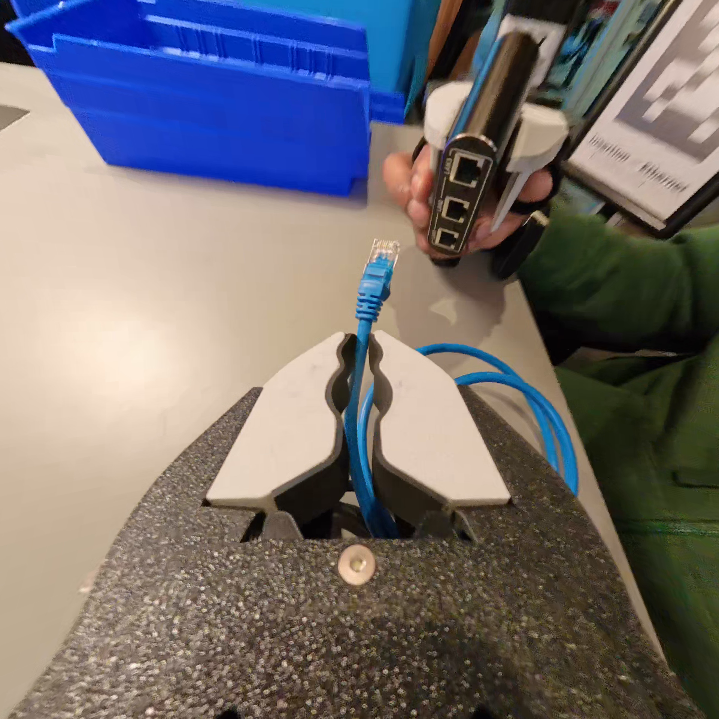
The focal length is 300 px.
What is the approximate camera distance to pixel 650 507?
0.825 feet

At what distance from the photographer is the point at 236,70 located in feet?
0.810

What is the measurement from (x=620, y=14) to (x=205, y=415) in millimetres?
3711

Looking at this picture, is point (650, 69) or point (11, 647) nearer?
point (11, 647)

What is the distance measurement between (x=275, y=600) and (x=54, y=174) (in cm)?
45.5

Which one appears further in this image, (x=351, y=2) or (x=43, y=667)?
(x=351, y=2)

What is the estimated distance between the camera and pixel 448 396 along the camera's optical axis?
90 mm

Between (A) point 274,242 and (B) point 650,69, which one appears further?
(B) point 650,69

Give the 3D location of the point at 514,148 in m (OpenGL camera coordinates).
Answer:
(0.069, 0.094, -0.134)

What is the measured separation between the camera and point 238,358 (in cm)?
22.0

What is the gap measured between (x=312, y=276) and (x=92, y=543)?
228 mm

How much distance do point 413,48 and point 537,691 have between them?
0.931m

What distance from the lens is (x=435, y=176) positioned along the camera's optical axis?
0.176 m

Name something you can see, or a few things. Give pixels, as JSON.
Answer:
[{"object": "blue ethernet cord", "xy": [353, 419]}, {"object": "clear plug", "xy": [385, 249]}]

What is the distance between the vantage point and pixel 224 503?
63mm

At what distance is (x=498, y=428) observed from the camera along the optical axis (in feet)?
0.261

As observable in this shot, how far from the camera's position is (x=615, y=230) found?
31.0 centimetres

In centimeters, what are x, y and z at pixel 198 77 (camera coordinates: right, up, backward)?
(-13.6, 23.7, -25.4)
